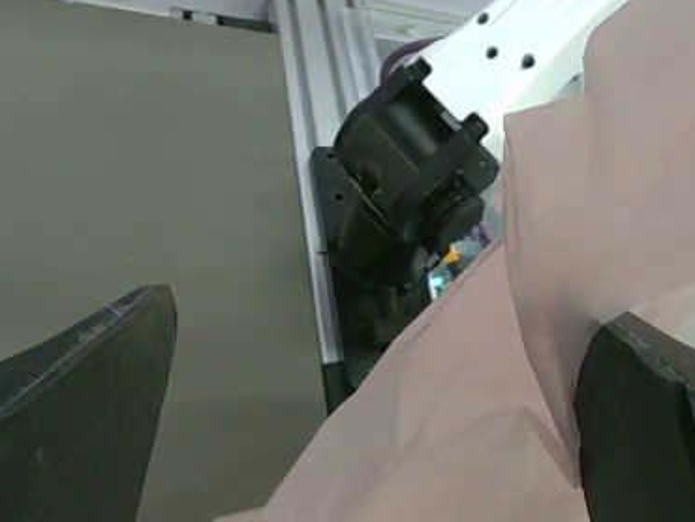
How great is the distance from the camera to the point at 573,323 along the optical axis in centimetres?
12.8

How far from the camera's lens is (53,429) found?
0.315ft

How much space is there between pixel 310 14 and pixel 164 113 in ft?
0.654

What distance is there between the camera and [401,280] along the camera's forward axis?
0.475 meters

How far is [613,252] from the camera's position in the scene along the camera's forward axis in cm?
12.1

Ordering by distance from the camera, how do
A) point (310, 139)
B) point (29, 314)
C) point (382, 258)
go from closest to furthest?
point (29, 314), point (382, 258), point (310, 139)

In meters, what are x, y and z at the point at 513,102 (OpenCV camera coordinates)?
(0.085, -0.081, 0.369)

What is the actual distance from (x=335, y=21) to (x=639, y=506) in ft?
2.029

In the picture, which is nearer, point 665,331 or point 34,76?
point 665,331

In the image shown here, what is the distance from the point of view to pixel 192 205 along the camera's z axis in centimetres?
49.4

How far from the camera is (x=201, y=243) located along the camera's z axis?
47.8 cm

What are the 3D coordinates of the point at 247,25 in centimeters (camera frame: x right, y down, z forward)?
(-9.1, -21.3, 65.0)

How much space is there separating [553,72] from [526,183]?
262 mm

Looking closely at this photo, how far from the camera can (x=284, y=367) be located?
446 mm

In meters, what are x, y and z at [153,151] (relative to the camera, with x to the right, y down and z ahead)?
(-0.136, -0.077, 0.511)

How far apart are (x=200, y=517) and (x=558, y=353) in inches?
11.72

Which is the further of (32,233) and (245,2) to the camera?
(245,2)

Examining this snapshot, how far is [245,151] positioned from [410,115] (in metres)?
0.185

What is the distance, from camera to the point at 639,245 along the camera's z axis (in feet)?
0.391

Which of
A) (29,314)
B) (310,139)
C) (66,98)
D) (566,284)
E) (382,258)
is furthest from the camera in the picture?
(310,139)

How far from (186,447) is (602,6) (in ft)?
1.024

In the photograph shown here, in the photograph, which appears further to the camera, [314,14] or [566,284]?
[314,14]

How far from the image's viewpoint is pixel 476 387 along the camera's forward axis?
5.97 inches
